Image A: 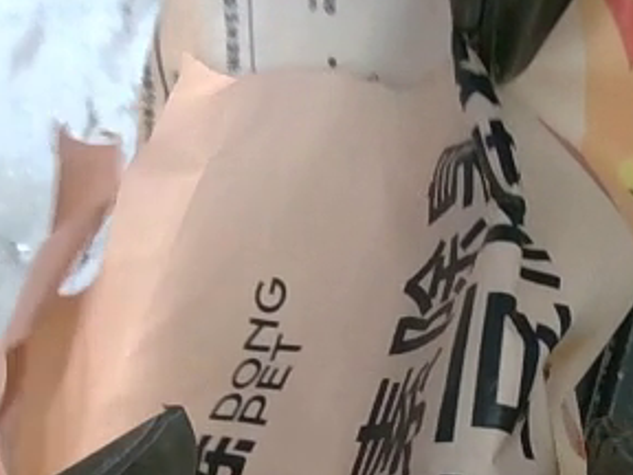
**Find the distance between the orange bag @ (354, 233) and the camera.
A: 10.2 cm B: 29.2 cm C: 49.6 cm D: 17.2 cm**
D

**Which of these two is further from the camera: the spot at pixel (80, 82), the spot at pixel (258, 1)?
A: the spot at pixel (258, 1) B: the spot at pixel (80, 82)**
B

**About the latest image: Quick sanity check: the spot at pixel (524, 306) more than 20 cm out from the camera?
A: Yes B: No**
B

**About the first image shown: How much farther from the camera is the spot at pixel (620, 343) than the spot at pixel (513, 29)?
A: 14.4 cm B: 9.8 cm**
A

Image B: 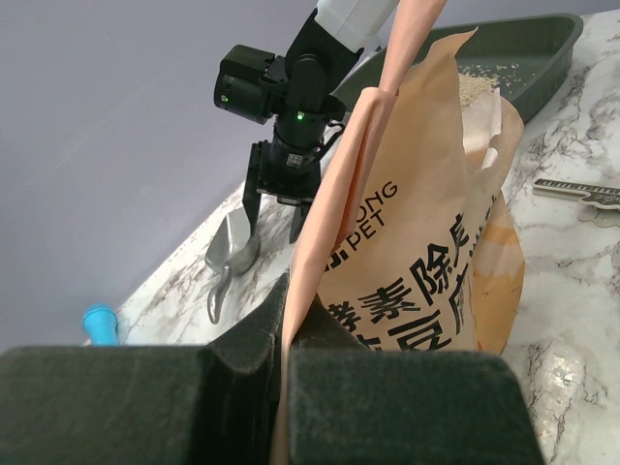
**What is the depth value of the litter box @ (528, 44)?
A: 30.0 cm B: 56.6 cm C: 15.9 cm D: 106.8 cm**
B

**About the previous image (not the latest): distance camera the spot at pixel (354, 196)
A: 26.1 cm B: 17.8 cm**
B

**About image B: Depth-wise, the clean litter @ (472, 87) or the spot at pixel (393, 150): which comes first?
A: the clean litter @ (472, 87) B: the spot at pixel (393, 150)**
B

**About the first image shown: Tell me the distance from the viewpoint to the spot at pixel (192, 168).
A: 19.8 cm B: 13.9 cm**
A

